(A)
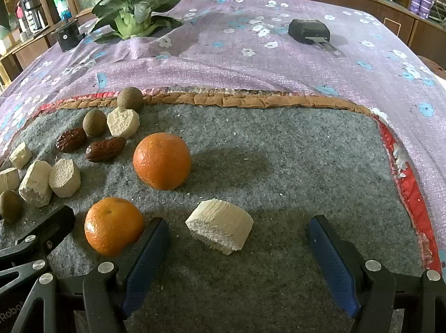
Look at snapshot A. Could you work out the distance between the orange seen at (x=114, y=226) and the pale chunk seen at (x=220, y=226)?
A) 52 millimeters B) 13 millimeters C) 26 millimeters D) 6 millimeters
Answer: A
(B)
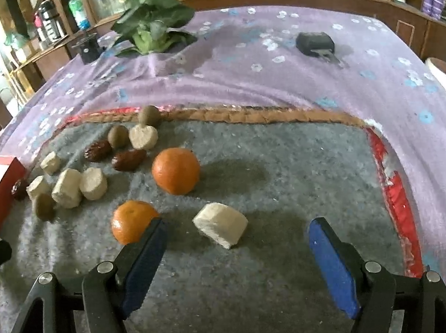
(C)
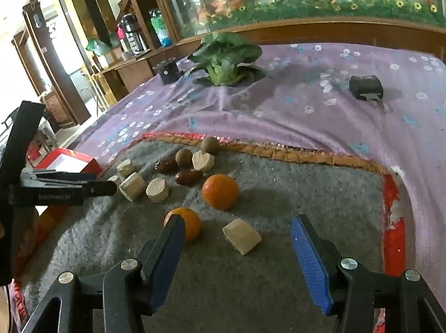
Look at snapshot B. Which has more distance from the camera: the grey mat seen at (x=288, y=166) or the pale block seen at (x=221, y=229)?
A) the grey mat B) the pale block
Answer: A
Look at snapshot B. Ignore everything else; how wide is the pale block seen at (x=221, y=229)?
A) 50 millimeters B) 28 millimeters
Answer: B
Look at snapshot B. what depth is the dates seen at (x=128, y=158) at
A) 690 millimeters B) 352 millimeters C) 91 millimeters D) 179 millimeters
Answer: D
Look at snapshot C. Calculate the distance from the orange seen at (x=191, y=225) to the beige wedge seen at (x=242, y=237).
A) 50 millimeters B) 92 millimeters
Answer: A
